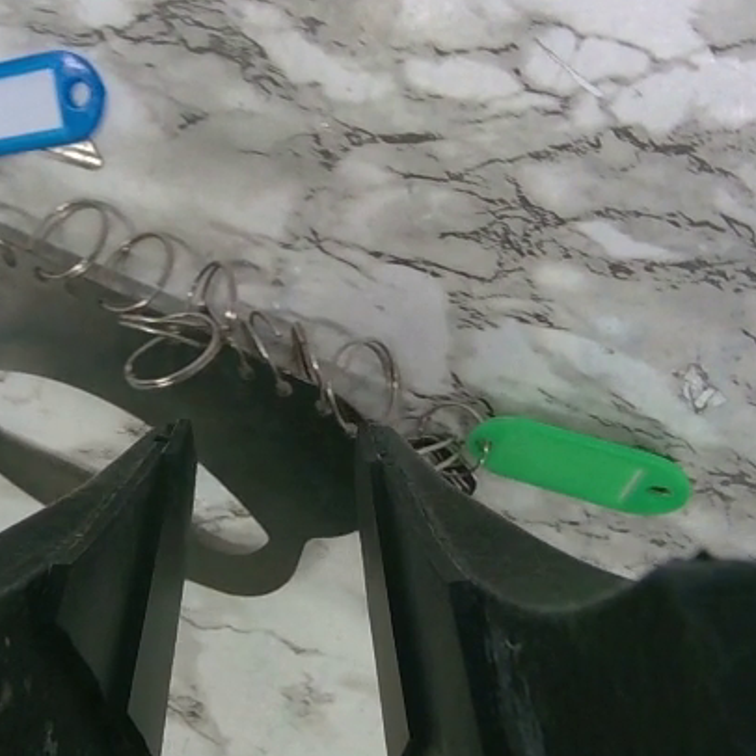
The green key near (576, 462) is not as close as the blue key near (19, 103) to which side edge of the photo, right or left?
left
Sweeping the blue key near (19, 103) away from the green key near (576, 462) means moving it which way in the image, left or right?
left
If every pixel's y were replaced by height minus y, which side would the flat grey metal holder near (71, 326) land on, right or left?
left
